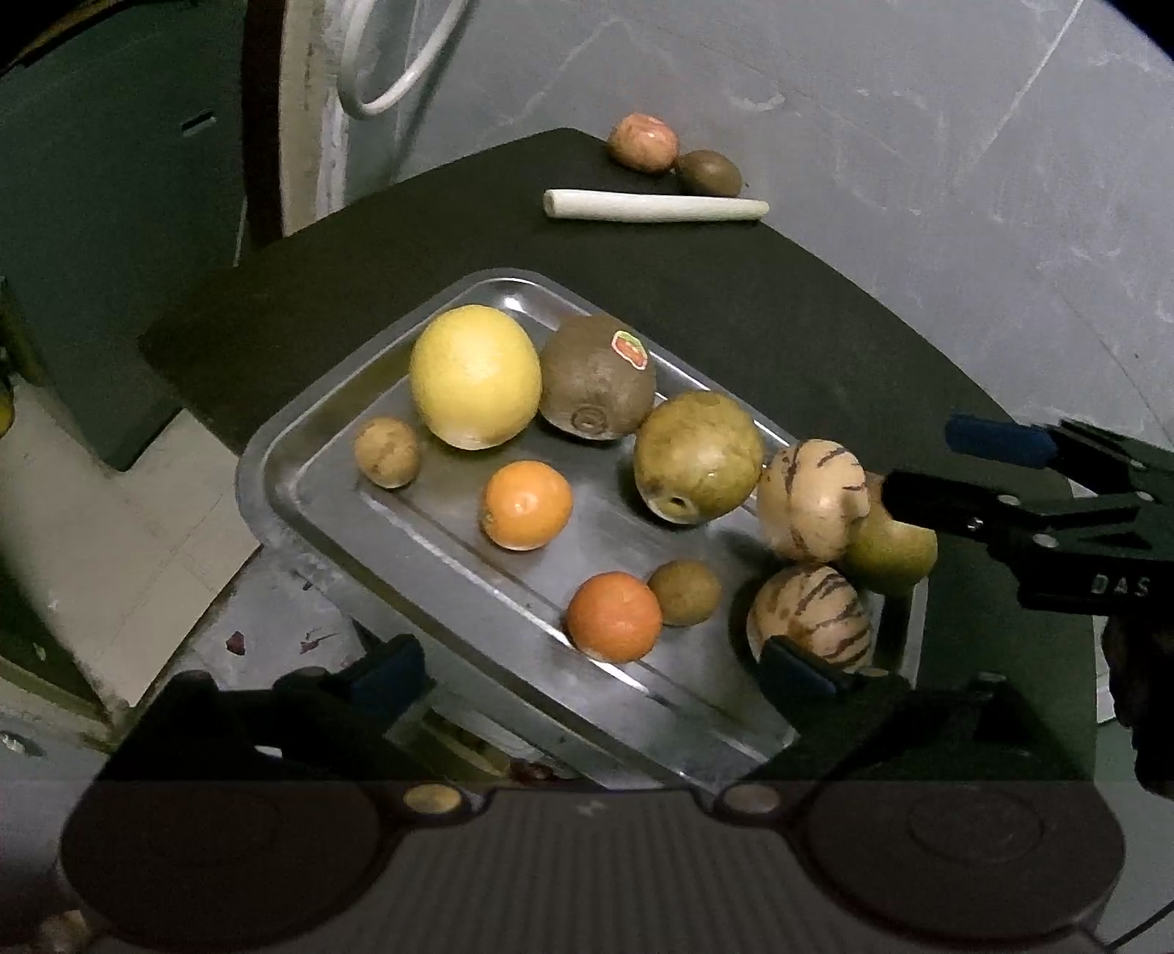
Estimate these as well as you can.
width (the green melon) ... 6.0 cm
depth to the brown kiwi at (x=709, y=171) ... 42.7 cm
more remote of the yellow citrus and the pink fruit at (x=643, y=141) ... The pink fruit
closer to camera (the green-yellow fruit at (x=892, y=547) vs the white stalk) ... The green-yellow fruit
